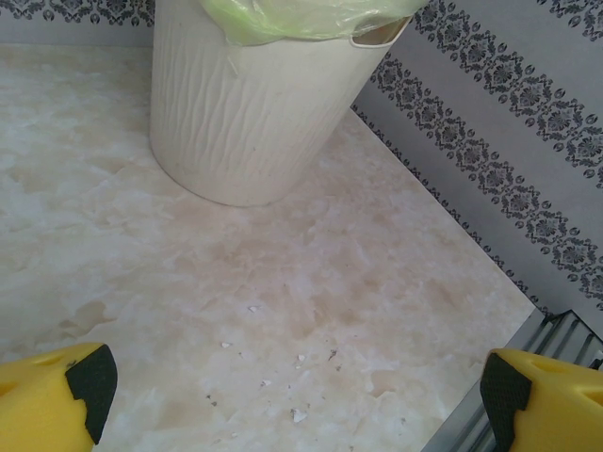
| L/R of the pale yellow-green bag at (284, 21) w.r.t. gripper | left |
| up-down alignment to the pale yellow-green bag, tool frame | up 9 centimetres |
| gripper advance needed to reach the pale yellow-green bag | 25 centimetres |
